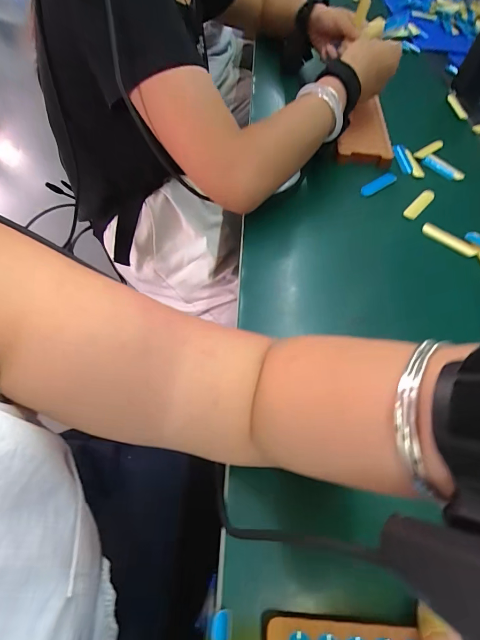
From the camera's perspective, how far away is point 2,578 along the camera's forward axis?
0.516ft

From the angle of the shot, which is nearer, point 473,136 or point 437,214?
point 437,214

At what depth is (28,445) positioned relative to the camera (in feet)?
0.55

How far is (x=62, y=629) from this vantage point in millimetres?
180

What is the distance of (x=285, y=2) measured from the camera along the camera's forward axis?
565 mm

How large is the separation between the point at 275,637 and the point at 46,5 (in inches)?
24.98

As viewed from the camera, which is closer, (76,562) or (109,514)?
(76,562)

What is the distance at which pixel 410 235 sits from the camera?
41.5 cm

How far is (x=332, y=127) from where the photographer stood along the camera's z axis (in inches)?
15.21

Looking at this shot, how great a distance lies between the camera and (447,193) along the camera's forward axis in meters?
0.43

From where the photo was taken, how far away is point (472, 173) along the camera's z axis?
1.514 feet

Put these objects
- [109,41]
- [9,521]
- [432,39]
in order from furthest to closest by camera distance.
[432,39] → [109,41] → [9,521]

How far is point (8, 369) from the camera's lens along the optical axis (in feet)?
0.56

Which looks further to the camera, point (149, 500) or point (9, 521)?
point (149, 500)

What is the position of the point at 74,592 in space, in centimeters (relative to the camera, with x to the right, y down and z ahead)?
(-9.0, 14.9, 19.0)

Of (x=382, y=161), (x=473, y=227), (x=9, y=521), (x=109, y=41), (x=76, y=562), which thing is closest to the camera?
(x=9, y=521)

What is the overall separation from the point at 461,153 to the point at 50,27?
0.57 meters

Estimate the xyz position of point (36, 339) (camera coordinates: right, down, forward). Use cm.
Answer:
(-9.9, 1.0, 17.0)

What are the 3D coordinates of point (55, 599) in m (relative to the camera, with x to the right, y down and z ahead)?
(-0.094, 0.143, 0.178)

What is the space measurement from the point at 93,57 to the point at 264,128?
214 mm

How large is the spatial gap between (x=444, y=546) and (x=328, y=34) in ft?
1.98

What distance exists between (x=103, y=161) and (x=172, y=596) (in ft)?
1.79

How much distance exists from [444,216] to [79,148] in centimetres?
51.4
